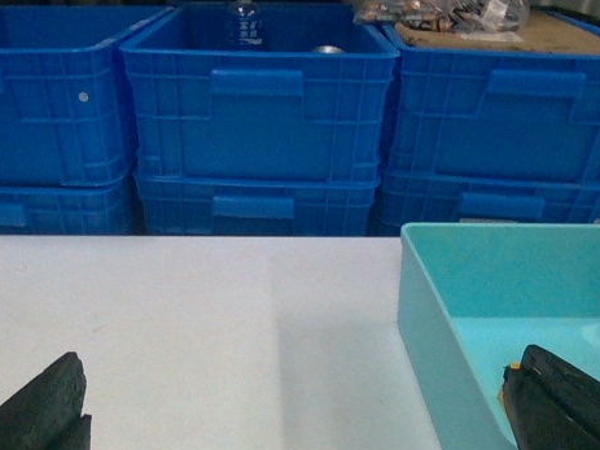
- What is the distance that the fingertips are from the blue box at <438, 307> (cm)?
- Around 28.3 cm to the blue box at <438, 307>.
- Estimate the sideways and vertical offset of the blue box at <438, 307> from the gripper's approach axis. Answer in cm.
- It's 11.6 cm right and 15.0 cm down in the gripper's frame.
